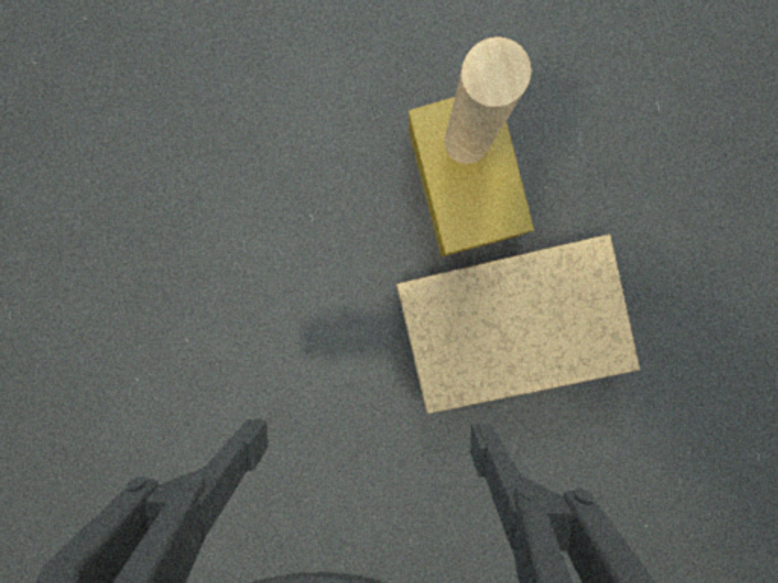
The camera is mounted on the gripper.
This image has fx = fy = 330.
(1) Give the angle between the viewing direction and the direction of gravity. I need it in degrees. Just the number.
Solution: 4
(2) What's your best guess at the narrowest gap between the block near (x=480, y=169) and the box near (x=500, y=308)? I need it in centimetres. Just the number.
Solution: 1.0
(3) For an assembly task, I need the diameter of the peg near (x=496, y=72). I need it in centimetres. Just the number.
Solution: 2.4
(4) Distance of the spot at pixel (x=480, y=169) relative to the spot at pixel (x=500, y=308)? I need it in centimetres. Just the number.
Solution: 7.5
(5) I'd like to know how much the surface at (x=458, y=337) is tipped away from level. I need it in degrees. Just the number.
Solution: 0
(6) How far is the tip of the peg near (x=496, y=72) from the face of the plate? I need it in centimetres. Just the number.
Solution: 5.9
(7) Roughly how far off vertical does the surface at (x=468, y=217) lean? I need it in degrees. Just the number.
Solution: 90
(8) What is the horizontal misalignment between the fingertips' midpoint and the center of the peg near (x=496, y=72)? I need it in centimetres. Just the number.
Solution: 14.4
